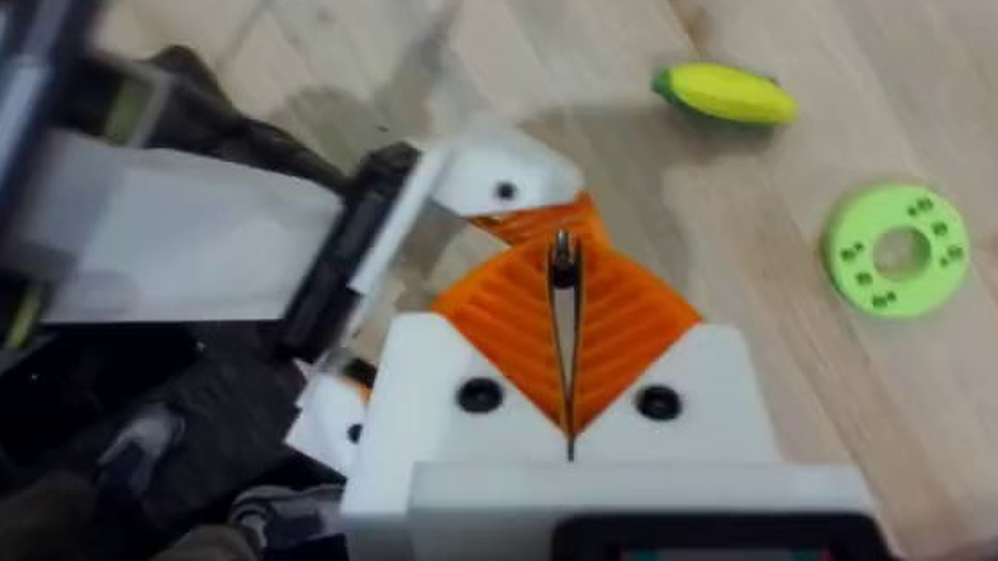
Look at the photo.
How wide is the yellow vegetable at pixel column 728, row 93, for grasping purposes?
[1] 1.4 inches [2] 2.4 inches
[1]
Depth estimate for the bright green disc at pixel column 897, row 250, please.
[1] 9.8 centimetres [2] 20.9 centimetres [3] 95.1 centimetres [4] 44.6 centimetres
[4]
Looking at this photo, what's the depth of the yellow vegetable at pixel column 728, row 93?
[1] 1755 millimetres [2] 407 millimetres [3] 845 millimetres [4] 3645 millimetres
[2]
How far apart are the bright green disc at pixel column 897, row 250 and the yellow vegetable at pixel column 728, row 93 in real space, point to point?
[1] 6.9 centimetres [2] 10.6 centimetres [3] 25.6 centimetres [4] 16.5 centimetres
[4]
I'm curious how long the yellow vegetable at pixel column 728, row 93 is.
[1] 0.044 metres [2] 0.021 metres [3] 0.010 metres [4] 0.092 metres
[4]
